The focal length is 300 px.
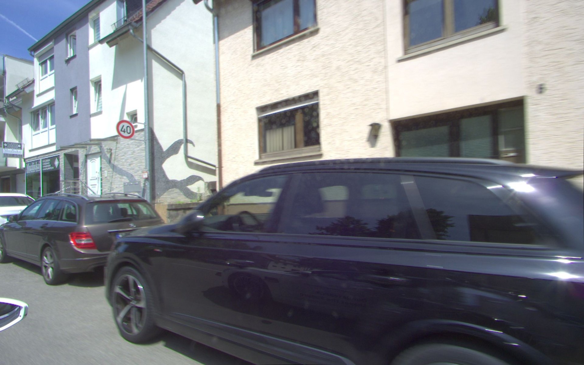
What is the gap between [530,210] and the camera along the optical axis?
1451 mm

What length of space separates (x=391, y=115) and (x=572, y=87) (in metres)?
2.53

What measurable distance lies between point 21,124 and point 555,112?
85.6 ft

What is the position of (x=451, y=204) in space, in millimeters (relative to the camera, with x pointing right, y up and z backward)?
(918, -89, -1721)

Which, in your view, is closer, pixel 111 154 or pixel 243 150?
pixel 243 150

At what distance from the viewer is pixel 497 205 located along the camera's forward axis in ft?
5.03

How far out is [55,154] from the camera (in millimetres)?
14786

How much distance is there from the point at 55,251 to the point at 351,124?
18.6 feet

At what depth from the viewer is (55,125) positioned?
15.5 m

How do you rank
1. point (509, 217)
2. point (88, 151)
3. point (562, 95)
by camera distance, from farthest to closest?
point (88, 151) → point (562, 95) → point (509, 217)

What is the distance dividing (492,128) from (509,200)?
4.11 meters

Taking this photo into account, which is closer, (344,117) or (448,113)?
(448,113)

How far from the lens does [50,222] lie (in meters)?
5.15

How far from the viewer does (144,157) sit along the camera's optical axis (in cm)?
1072

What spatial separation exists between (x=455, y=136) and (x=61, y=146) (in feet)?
54.8

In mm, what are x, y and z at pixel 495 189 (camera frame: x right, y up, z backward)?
(1042, -7, -1535)

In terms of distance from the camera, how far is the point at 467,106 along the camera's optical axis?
16.1 feet

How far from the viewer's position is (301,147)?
23.2 ft

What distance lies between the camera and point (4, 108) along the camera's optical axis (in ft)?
61.9

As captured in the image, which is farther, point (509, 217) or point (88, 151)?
point (88, 151)

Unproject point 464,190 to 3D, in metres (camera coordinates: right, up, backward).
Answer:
(0.96, -0.01, -1.66)

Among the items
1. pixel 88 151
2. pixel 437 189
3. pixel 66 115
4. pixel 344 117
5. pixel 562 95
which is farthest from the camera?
pixel 66 115

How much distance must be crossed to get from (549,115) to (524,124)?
374mm
